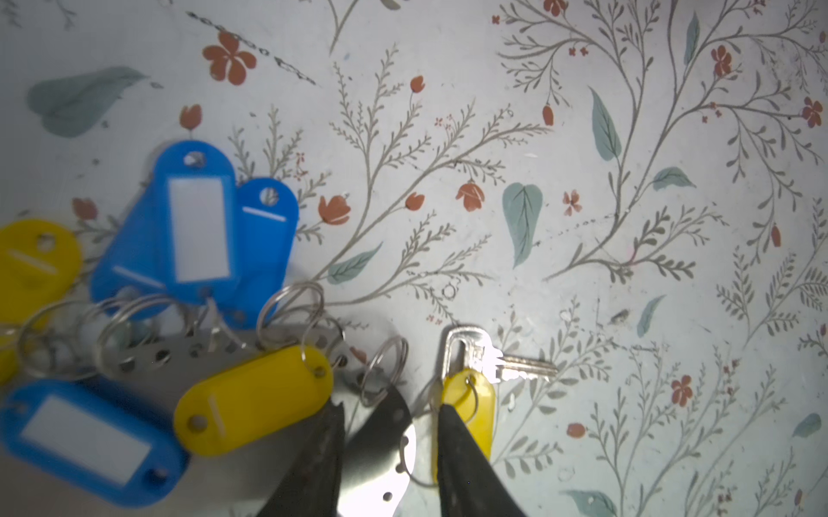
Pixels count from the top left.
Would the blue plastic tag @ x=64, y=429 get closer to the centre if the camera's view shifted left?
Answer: Yes
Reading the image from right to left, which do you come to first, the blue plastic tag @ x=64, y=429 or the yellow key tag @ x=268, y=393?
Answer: The yellow key tag
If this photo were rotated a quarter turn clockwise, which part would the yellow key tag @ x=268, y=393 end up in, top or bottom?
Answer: Top
